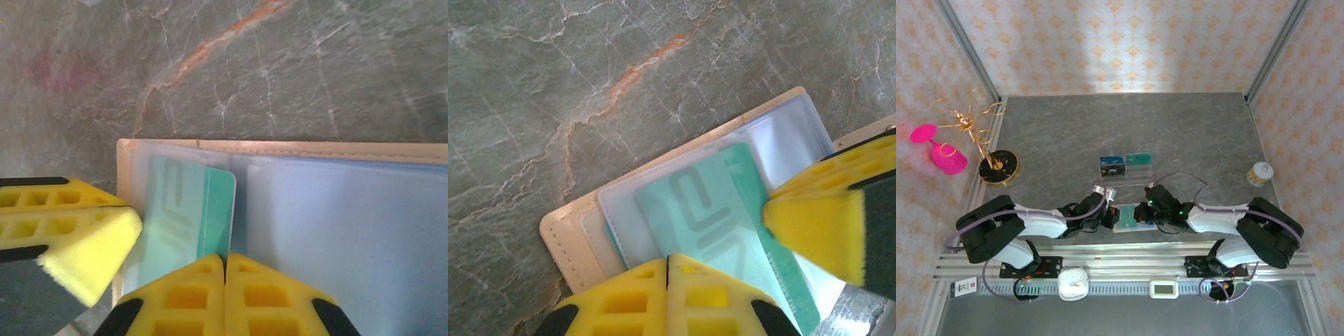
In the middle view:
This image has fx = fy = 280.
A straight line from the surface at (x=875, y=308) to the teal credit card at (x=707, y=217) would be 6 inches long.
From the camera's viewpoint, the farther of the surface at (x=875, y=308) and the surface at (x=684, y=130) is the surface at (x=875, y=308).
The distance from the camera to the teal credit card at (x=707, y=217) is 4 inches.
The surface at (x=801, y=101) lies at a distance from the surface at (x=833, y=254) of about 4 inches.
